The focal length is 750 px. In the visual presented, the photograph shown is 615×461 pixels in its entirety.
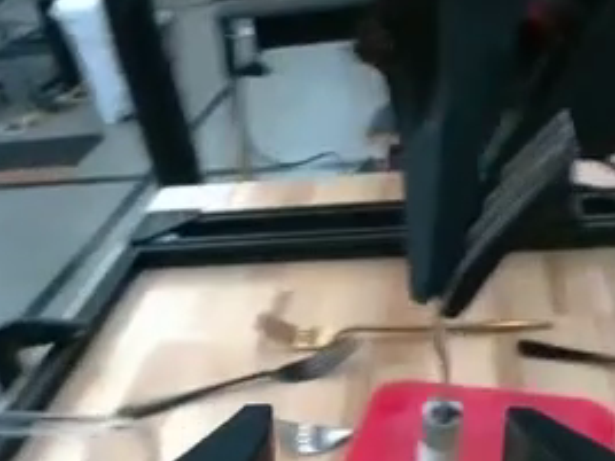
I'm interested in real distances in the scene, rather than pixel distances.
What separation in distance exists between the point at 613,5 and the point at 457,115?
40 mm

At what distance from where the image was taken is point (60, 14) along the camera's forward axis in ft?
11.91

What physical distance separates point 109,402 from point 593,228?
0.41 m

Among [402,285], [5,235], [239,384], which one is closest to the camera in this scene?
[239,384]

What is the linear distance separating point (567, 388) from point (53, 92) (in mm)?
4426

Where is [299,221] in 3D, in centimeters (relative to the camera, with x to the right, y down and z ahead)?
(-0.7, -0.7, 70.9)

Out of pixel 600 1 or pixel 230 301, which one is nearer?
pixel 600 1

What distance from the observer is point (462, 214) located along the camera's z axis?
0.15 meters

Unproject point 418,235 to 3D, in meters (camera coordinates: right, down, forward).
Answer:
(0.023, 0.001, 0.154)

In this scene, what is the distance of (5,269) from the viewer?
271.1 centimetres

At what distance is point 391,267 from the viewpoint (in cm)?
63.4

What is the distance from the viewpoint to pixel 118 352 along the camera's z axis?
58.4cm

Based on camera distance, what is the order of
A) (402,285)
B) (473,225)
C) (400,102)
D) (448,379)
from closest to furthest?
1. (473,225)
2. (400,102)
3. (448,379)
4. (402,285)

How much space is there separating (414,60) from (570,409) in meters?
0.25

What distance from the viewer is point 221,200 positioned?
2.578 ft

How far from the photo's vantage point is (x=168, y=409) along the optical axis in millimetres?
511

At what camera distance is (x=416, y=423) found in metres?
0.40

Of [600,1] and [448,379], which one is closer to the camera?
[600,1]

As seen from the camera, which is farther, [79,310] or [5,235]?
[5,235]

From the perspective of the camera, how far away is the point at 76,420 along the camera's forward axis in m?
0.51

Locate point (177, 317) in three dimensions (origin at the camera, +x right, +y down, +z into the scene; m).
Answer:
(-0.107, 0.073, 0.617)

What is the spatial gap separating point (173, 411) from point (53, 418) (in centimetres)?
8.7

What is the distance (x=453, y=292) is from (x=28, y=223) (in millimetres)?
3103
